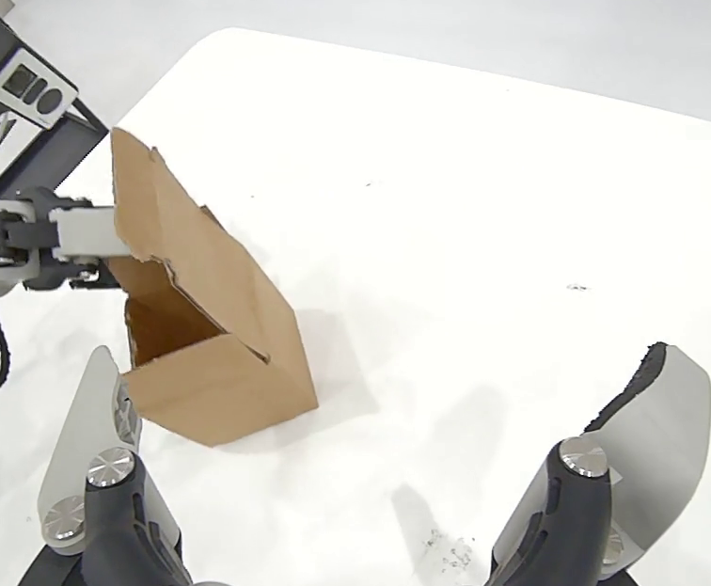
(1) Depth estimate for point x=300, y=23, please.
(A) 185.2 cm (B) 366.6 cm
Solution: A
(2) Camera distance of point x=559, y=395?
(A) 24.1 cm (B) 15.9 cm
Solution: A
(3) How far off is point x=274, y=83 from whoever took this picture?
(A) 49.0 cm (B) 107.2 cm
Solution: A
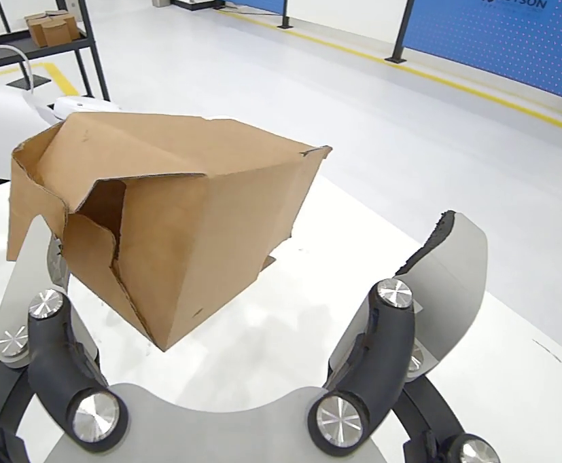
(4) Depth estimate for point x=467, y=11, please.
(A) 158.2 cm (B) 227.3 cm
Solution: B
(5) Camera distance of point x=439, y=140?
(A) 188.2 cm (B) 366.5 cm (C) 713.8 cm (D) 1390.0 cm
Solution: A
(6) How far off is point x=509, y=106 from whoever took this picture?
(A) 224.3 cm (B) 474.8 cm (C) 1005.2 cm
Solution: A
